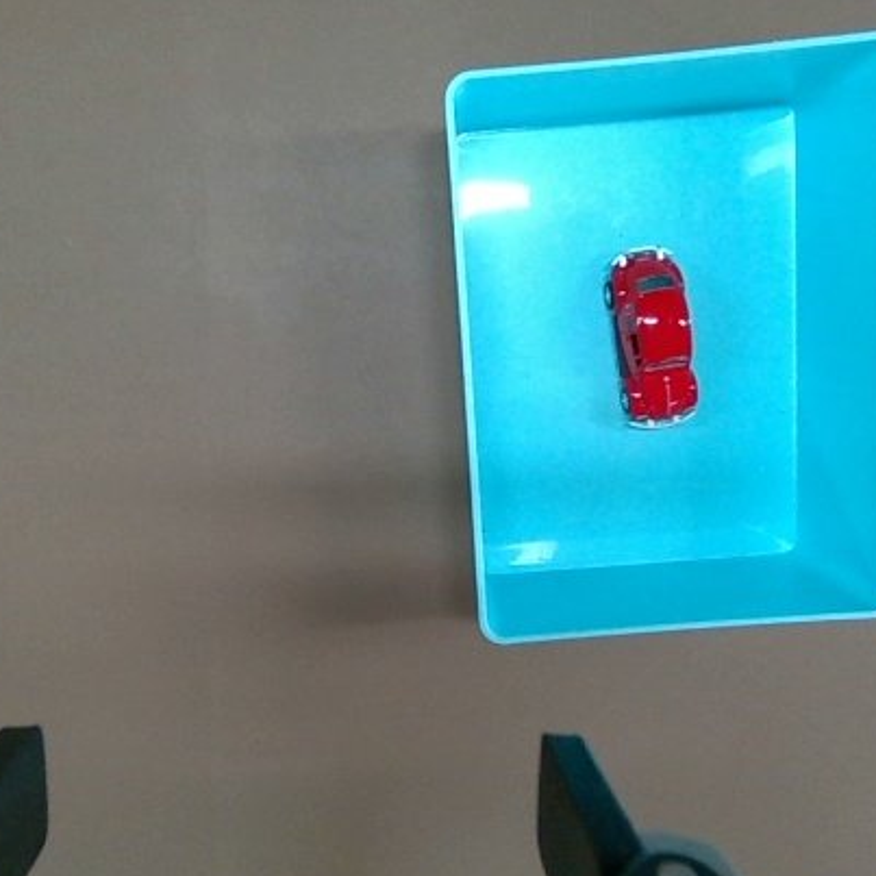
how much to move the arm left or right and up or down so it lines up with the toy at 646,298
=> right 0.194 meters and up 0.110 meters
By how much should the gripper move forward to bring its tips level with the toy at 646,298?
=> 0.368 meters
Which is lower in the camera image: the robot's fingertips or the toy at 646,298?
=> the robot's fingertips
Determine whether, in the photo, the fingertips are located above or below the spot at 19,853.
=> above
